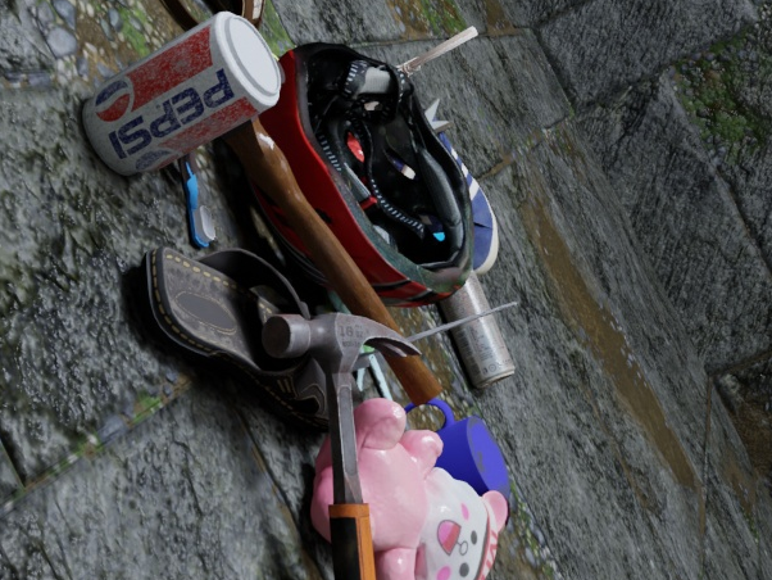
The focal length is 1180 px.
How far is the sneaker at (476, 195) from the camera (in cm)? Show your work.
Edge pixels: (438, 99), (492, 267)
Actual size across the line of sight ≈ 21.4 cm
Size in the image = √((492 − 438)² + (267 − 99)²) = 176 px
Depth = focal length × actual size / size in the image = 1180 × 21.4 / 176 = 143.5 cm
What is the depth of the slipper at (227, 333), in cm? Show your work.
Edge pixels: (144, 257), (323, 380)
Actual size across the line of sight ≈ 16.7 cm
Size in the image = √((323 − 144)² + (380 − 257)²) = 217 px
Depth = focal length × actual size / size in the image = 1180 × 16.7 / 217 = 90.8 cm
